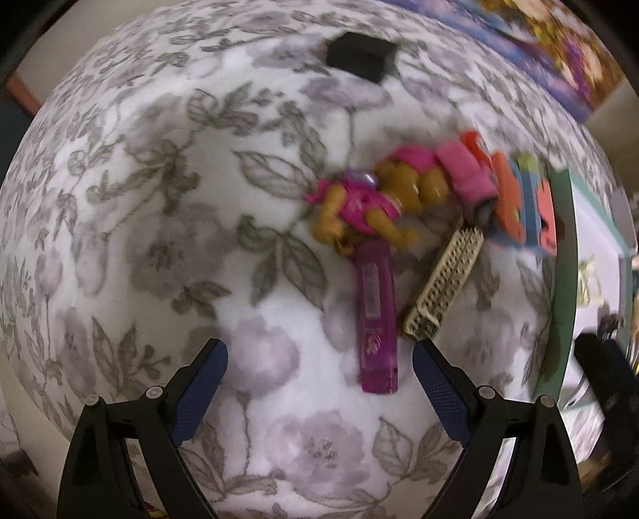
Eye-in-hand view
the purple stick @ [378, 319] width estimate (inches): 0.8
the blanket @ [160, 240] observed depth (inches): 5.1
